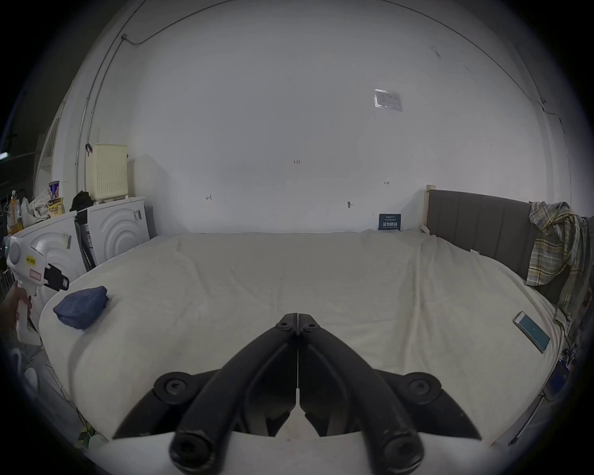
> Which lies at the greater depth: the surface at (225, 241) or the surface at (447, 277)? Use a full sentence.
When the surface at (225, 241) and the surface at (447, 277) are compared by camera distance, the farther is the surface at (225, 241).
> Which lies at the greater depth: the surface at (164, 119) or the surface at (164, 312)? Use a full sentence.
When the surface at (164, 119) and the surface at (164, 312) are compared by camera distance, the farther is the surface at (164, 119).
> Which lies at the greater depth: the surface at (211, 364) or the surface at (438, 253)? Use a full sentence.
When the surface at (211, 364) and the surface at (438, 253) are compared by camera distance, the farther is the surface at (438, 253).
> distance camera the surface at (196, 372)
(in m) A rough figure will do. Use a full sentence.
The distance between the camera and the surface at (196, 372) comes out to 0.21 m.
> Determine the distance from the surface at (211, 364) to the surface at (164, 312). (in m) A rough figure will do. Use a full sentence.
Measured in 3D, the distance from the surface at (211, 364) to the surface at (164, 312) is 0.22 m.
